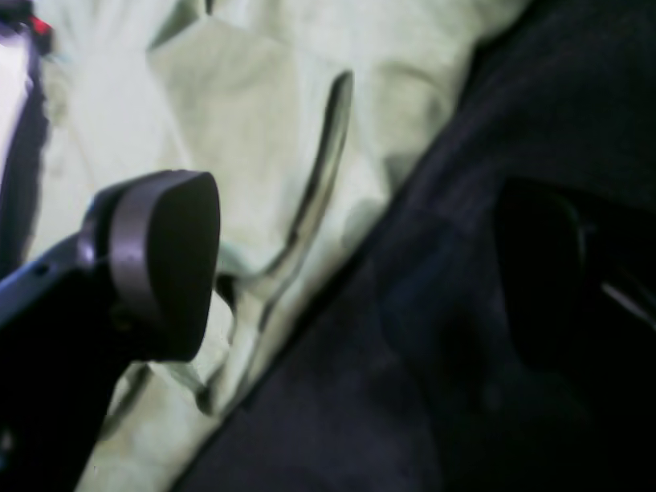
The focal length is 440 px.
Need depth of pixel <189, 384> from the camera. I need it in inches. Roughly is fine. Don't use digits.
Nine inches.

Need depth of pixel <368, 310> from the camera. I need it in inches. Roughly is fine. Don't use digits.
Six inches.

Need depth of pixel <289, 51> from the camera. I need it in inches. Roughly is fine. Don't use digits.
Seven inches.

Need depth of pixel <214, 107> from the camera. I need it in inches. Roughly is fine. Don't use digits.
Eight inches.

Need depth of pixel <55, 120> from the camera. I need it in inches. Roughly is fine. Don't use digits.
Sixteen inches.

